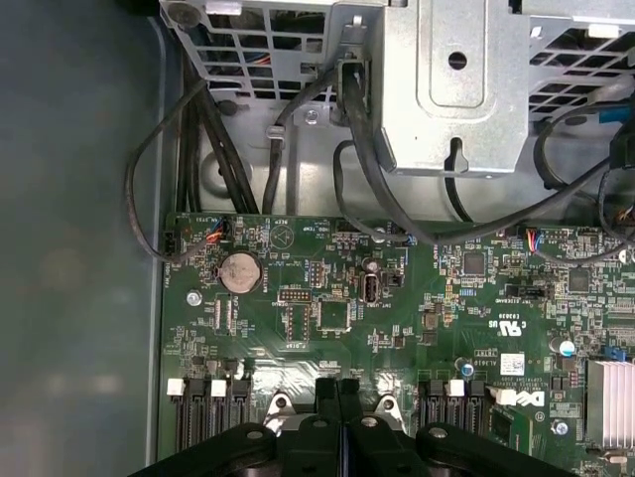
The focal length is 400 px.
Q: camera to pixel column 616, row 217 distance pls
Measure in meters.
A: ~0.208 m
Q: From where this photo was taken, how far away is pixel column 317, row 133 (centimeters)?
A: ~22.1 cm
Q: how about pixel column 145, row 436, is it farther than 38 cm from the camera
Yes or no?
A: no
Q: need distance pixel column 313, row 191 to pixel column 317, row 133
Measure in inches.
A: ~1.3 in
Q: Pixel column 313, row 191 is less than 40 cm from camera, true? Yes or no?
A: yes
